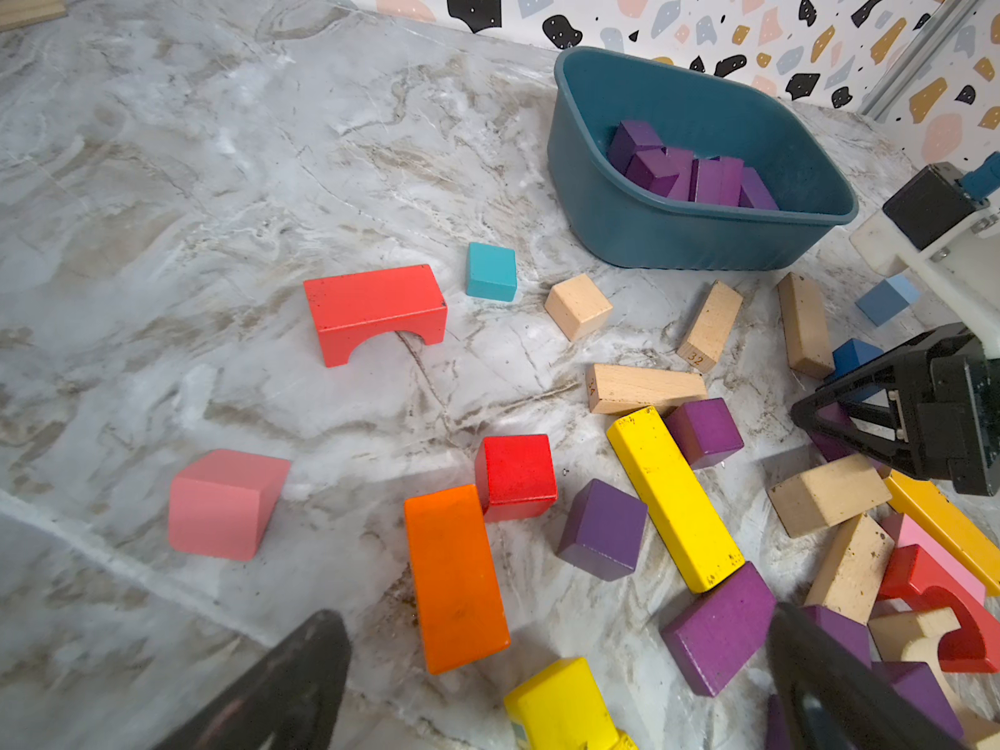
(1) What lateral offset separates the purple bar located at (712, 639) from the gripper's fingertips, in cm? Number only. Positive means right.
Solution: 6.8
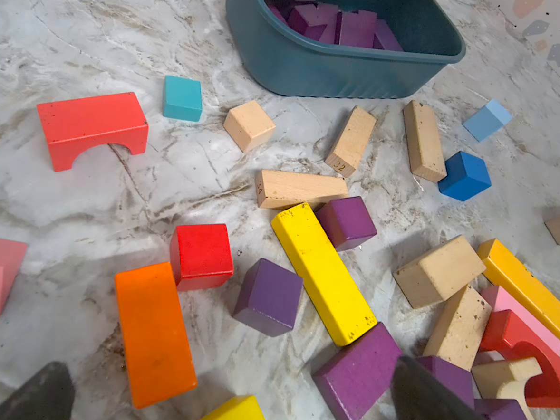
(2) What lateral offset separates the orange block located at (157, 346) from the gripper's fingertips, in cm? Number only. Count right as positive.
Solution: -3.5
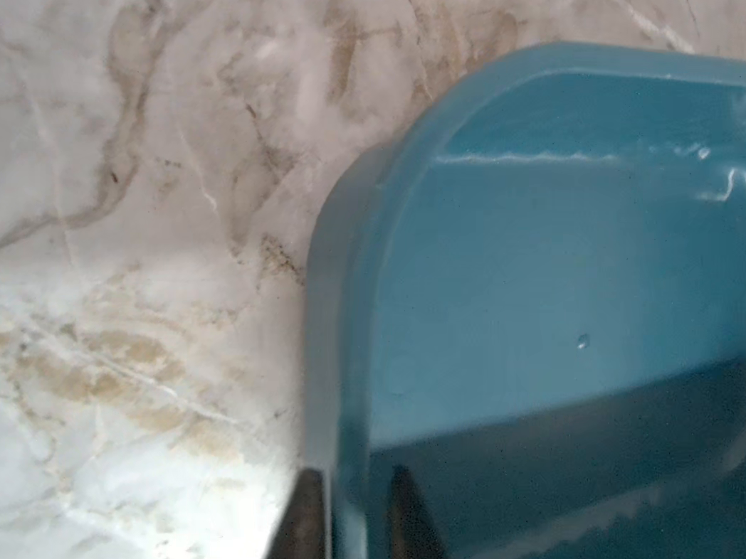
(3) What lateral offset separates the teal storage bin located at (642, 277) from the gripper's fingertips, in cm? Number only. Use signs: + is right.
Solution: 11.0
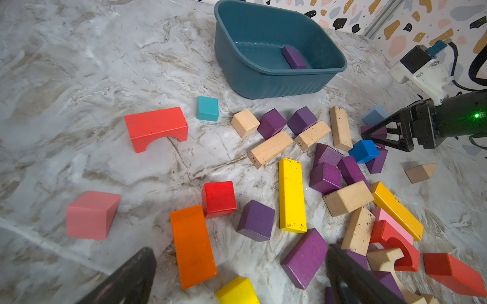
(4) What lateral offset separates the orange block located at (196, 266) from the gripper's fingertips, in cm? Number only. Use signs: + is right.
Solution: -3.7
